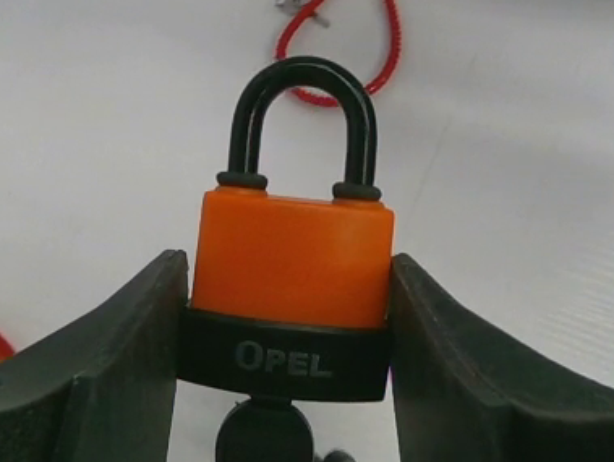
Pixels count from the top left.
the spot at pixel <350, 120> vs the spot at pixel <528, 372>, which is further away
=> The spot at pixel <350, 120>, I'd say.
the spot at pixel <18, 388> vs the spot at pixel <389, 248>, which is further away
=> The spot at pixel <389, 248>, I'd say.
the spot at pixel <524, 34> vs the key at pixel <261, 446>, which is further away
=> The spot at pixel <524, 34>, I'd say.
